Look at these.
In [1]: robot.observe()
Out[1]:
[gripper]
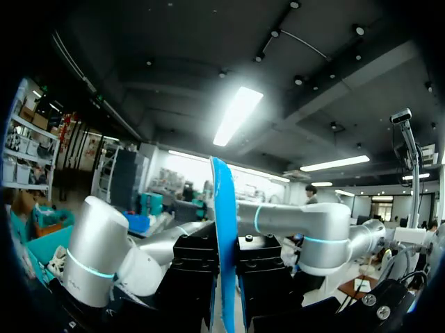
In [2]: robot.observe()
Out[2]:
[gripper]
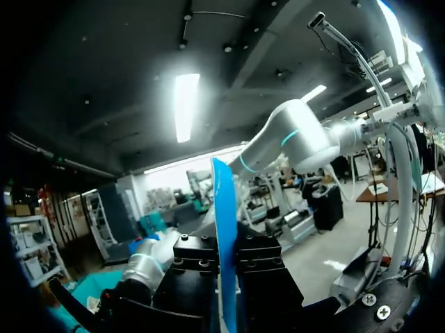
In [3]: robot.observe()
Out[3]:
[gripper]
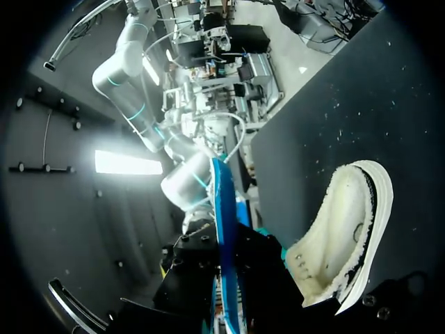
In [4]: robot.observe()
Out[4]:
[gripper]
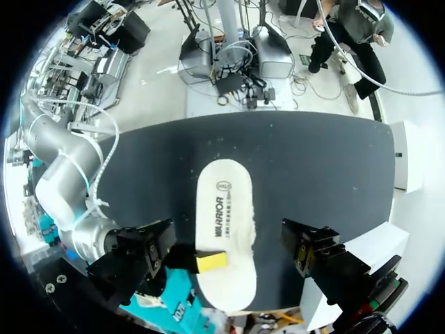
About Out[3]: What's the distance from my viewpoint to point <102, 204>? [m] 1.92 m
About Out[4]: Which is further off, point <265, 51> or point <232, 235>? point <265, 51>
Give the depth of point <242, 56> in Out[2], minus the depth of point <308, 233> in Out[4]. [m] 1.71 m
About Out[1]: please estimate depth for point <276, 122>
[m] 2.58 m
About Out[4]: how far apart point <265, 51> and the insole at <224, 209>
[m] 1.00 m
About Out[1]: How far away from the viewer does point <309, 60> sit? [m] 1.29 m
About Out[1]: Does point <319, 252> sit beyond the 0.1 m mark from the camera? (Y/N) Y
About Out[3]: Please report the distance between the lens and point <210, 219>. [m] 0.30 m
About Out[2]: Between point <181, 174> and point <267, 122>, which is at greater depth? point <181, 174>
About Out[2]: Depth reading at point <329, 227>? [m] 1.57 m
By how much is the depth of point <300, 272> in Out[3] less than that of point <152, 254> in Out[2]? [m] 0.15 m
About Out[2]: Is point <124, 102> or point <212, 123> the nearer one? point <124, 102>
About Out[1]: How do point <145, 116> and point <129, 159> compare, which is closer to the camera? point <129, 159>
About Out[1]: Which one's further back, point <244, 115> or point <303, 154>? point <303, 154>
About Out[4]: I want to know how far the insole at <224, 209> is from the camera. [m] 0.17 m
